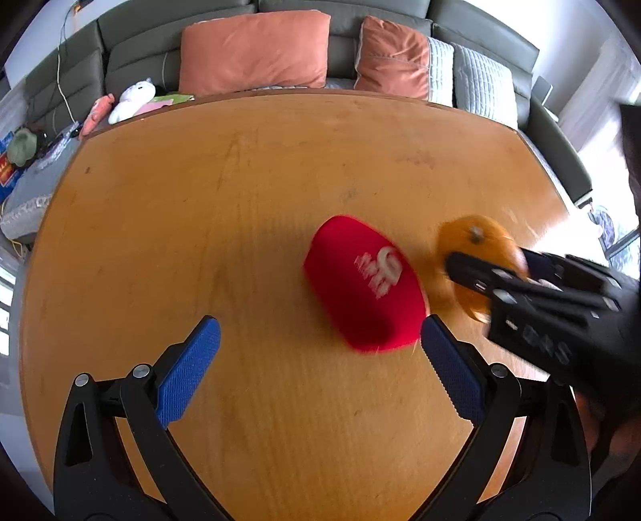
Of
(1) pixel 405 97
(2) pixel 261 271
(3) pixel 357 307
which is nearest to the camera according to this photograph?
(3) pixel 357 307

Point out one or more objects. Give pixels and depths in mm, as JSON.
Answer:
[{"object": "red pouch", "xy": [365, 281], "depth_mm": 120}]

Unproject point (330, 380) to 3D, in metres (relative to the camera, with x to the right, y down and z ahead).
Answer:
(0.004, 0.070, 0.127)

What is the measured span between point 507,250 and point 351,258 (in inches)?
3.61

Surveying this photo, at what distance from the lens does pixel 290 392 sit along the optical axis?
122 millimetres

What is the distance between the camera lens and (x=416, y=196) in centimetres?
19.4

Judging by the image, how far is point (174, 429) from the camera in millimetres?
100

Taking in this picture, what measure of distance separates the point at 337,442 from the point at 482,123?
17.07 inches

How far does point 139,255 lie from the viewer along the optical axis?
0.15m

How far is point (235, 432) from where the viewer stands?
0.351ft

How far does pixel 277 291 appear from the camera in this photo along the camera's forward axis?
0.483ft

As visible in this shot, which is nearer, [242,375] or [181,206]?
[242,375]

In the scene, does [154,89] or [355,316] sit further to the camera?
[154,89]

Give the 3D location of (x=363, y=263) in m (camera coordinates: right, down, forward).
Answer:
(0.021, 0.004, 0.124)

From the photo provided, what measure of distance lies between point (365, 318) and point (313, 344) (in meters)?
0.04

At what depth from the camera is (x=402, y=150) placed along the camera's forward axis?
219mm

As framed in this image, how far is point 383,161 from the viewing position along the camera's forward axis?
0.21 meters

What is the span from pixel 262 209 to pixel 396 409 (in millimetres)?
159
